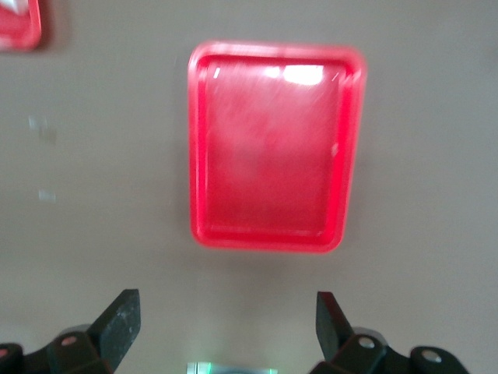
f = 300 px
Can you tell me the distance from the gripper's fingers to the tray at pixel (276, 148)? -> 37.4 cm
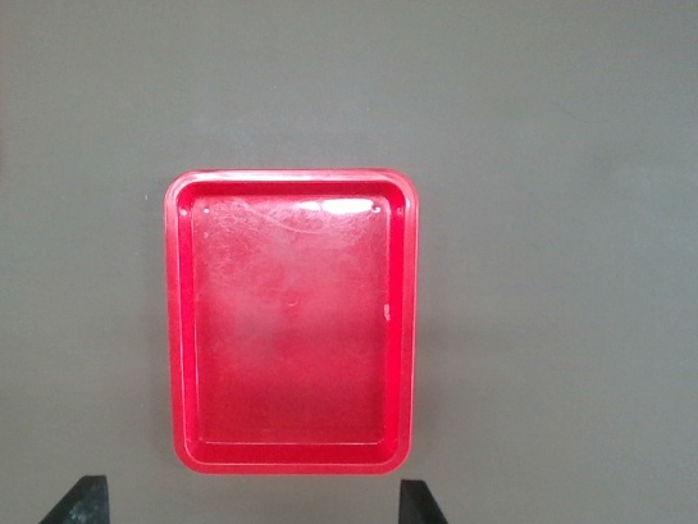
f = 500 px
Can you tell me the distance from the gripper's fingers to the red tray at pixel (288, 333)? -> 40.2 cm
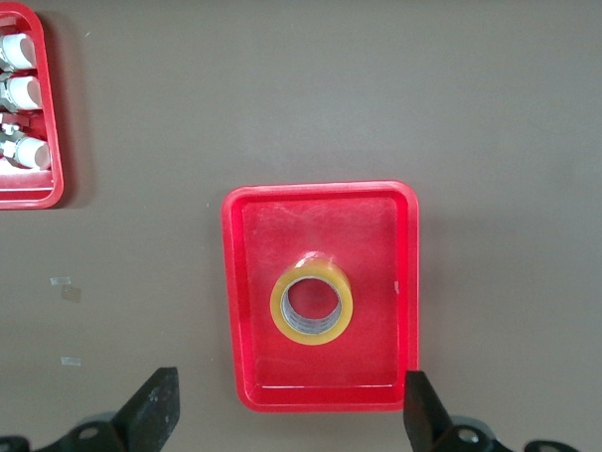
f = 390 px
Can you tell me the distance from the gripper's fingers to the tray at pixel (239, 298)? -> 40.3 cm
